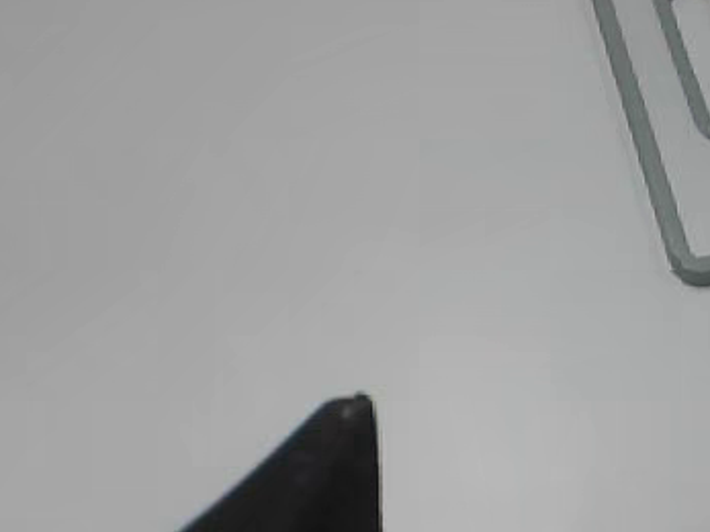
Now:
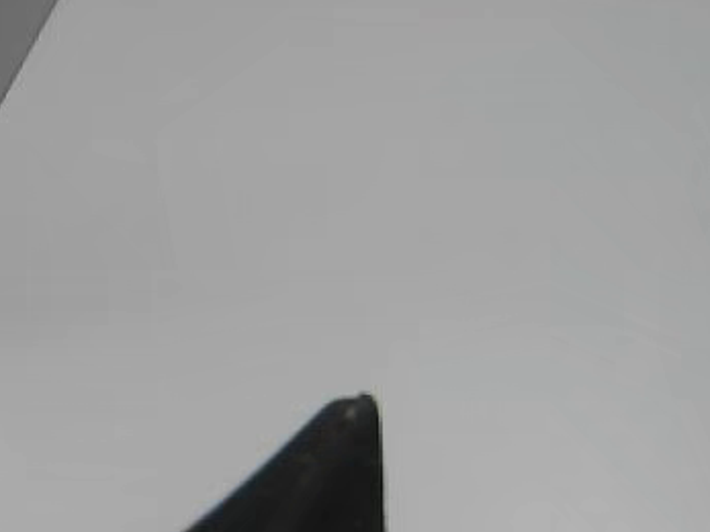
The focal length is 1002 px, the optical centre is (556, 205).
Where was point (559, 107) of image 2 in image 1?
[348, 51]
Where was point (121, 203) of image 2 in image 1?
out of view
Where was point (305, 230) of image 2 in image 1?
[104, 216]
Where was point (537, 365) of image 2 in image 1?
[363, 317]
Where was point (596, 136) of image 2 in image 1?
[389, 77]
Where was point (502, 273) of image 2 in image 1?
[315, 231]
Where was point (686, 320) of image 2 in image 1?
[499, 250]
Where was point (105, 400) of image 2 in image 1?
out of view
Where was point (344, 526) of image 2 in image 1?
on the gripper
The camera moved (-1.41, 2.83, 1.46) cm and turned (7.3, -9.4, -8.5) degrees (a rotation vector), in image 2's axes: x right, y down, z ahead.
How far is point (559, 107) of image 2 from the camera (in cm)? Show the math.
Match in image 1: (348, 51)
Lens distortion: small
Corrected for the turn = (348, 51) rotated by (-7.3, 9.4, 8.5) degrees = (531, 165)
Parallax in y = 165 - 107 = 58 px
Pixels from centre = 165 - 205 = -40 px
Depth = (focal length · move down - pixels from centre · move ahead) / parallax = (1002 · 2.83 - (-40) · 1.46) / 58 = (2835.66 - (-58.4)) / 58 = 2894.06 / 58 = 49.9 cm
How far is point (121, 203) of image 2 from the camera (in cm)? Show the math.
Match in image 1: out of view, so can't triangulate
Estimated depth ≈ 48.0 cm
